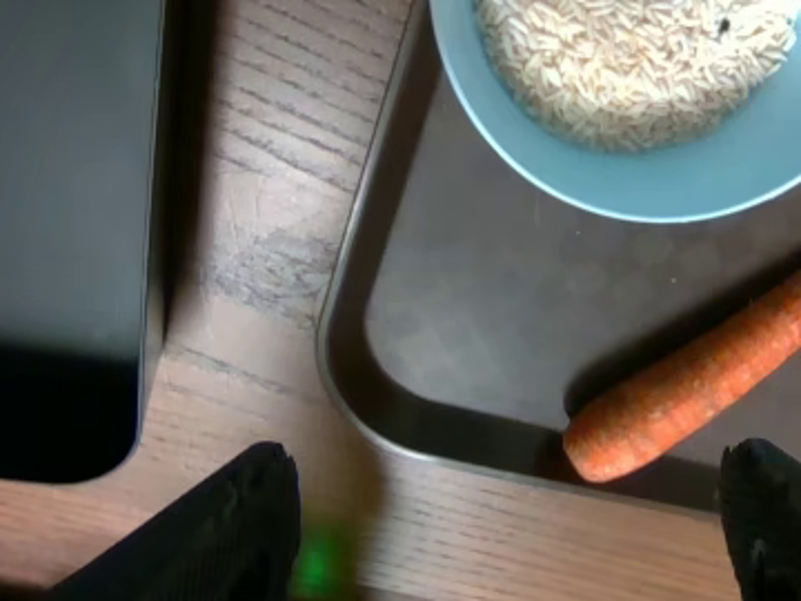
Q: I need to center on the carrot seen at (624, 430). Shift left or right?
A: right
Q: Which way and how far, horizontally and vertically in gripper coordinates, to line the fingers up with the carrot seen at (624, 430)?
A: 0.041 m right and 0.097 m down
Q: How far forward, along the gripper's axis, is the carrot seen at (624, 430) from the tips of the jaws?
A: 0.117 m
